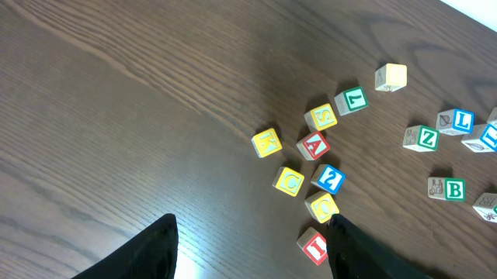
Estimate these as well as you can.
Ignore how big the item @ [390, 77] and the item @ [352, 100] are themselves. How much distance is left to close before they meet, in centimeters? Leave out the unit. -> 3.6
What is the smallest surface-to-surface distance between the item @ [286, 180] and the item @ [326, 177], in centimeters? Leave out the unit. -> 1.8
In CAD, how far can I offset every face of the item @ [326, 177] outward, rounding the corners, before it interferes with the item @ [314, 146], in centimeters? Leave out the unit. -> 1.3
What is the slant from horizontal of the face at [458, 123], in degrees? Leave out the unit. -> 3
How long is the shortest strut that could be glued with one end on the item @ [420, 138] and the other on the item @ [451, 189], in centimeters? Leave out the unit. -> 3.9
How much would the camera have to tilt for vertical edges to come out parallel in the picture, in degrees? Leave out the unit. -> 83
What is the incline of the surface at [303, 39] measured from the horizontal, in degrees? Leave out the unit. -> 0
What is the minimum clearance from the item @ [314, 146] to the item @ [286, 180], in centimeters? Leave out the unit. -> 2.3
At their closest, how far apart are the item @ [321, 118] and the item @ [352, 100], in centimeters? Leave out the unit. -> 2.0
